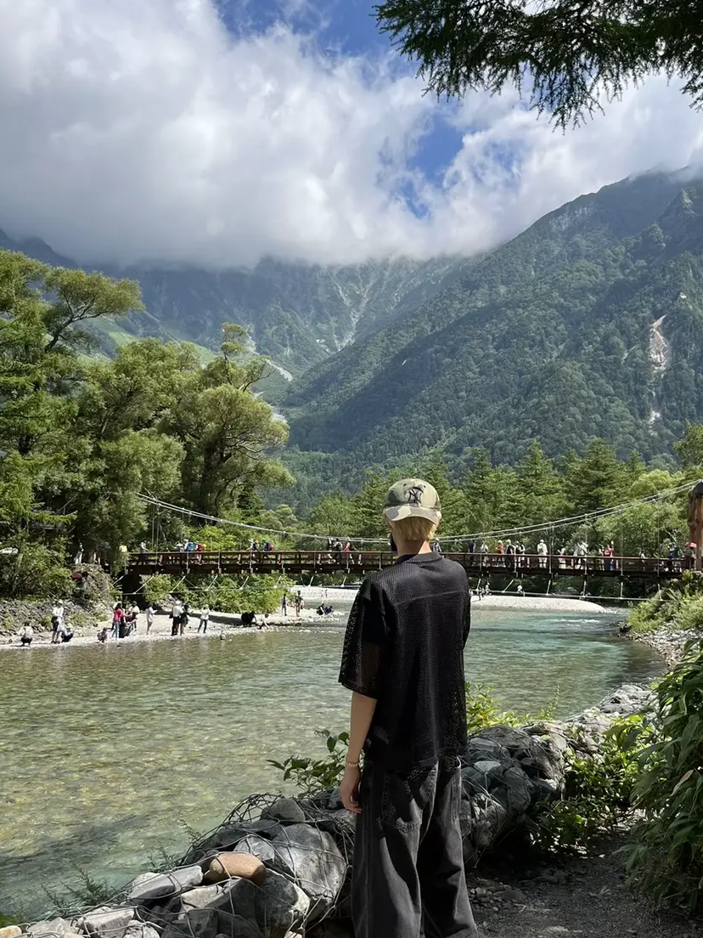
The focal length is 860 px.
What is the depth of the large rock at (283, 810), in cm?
325.4
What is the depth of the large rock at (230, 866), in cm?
271.1
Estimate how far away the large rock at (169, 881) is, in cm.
268.9
